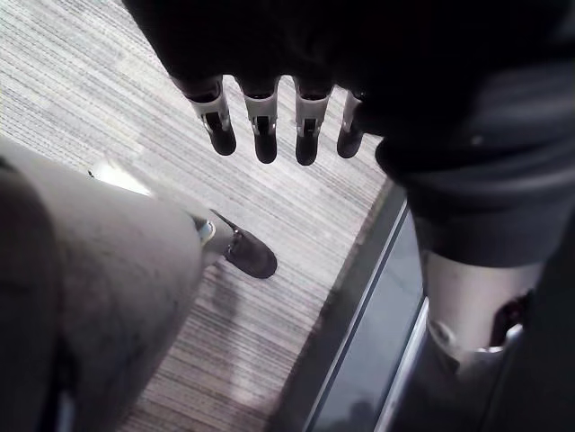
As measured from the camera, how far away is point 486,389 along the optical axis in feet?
1.580

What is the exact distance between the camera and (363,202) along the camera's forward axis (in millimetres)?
608

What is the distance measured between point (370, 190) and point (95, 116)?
1.800ft

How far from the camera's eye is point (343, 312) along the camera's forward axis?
470 millimetres

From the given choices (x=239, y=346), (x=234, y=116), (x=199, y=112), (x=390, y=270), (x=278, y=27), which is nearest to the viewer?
(x=278, y=27)

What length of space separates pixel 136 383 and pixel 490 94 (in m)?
0.129

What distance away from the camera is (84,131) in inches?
18.39

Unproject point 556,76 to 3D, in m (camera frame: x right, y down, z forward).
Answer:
(0.043, -0.024, 0.044)

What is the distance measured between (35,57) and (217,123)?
554 mm

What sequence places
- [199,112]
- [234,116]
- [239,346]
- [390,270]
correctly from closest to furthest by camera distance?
[199,112] < [390,270] < [239,346] < [234,116]

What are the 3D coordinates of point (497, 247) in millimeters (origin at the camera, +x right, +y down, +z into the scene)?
(47, 5, 64)

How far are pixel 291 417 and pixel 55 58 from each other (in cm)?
71.9

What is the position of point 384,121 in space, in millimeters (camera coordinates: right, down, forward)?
(21, -24, 63)

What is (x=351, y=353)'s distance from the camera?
41.7cm

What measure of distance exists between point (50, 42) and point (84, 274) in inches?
24.44

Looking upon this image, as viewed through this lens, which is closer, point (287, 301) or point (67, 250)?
point (67, 250)

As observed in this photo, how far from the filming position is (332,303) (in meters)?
0.550

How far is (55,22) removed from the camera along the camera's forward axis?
0.463 m

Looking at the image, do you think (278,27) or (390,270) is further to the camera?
(390,270)

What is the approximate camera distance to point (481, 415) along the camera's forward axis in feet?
1.552

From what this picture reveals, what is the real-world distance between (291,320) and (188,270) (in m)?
0.427

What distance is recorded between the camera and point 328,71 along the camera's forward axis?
7.5 centimetres

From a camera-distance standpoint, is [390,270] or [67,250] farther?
[390,270]
